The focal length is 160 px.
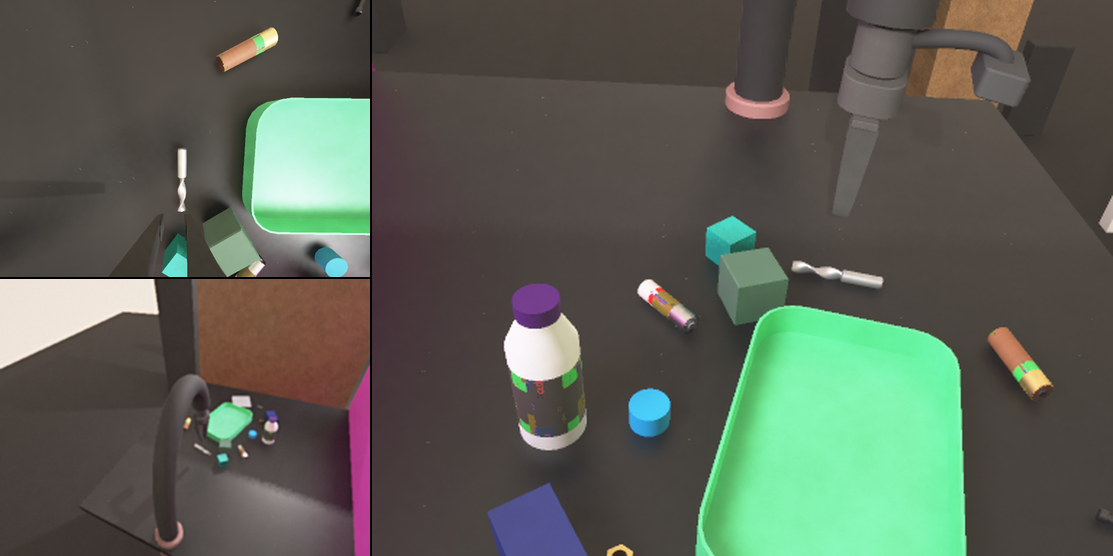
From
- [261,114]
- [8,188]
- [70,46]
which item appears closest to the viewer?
[261,114]

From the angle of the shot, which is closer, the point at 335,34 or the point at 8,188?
the point at 335,34

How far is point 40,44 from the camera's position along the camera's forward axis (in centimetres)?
20.4

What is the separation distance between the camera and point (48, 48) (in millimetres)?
205

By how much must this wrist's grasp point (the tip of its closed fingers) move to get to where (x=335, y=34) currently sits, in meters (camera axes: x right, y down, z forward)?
(0.202, -0.210, 0.055)

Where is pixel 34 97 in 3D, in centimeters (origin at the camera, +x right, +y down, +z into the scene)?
(-20.2, -5.5, 21.3)

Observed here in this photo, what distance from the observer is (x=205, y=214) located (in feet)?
0.77

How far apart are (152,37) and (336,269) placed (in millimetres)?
406

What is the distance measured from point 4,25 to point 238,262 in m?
0.42

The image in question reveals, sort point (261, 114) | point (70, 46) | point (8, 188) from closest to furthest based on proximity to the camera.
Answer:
1. point (261, 114)
2. point (70, 46)
3. point (8, 188)

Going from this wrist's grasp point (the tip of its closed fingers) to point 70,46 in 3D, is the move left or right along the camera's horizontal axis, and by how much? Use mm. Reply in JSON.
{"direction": "left", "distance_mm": 138}

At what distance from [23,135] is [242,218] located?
0.33 m

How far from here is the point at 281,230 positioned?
0.21m

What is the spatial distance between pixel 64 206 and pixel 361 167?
428 millimetres

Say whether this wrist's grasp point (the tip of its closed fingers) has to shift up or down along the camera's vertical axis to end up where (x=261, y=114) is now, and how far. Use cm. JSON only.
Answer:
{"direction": "up", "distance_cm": 10.4}

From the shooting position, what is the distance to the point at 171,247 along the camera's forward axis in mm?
227

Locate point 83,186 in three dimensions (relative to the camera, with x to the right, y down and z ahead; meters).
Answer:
(-0.147, 0.070, 0.228)

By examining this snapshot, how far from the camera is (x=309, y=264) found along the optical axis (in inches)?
9.62

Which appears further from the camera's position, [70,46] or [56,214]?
[56,214]

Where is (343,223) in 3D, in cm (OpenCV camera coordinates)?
(22.3, 11.9, 22.2)

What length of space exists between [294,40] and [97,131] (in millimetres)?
287

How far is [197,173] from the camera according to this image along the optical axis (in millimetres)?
226

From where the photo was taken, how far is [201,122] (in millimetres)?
217

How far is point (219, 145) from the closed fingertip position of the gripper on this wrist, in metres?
0.12

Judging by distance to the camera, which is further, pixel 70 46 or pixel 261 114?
pixel 70 46

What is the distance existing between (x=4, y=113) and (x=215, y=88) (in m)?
0.29

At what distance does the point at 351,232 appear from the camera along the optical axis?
20.3 cm
